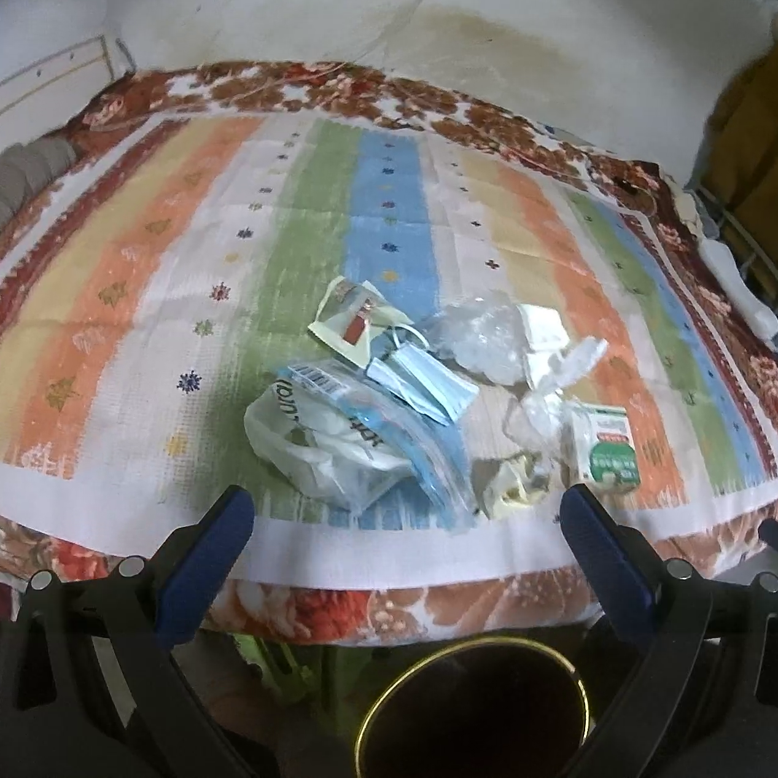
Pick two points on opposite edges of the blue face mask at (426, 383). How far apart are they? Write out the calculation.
True size ≈ 8.6 cm
Endpoints: (386, 356), (465, 410)
Apparent size = √((465 − 386)² + (410 − 356)²) = 96 px
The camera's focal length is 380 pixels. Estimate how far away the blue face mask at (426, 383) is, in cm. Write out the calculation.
Distance = focal length × true size ÷ apparent size = 380 × 8.6 ÷ 96 = 34.0 cm
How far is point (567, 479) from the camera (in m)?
0.34
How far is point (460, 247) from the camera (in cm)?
51.0
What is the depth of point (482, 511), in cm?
29.8
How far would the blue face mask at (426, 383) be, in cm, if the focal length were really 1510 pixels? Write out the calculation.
Distance = focal length × true size ÷ apparent size = 1510 × 8.6 ÷ 96 = 135.3 cm
